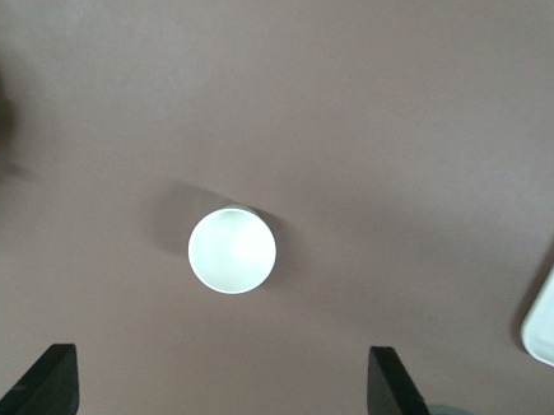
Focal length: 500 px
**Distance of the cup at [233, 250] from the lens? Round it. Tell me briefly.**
Around 45cm.

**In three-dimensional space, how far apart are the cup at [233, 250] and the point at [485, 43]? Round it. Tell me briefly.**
I'd say 32cm.

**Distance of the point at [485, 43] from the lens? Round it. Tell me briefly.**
It's roughly 49cm from the lens.

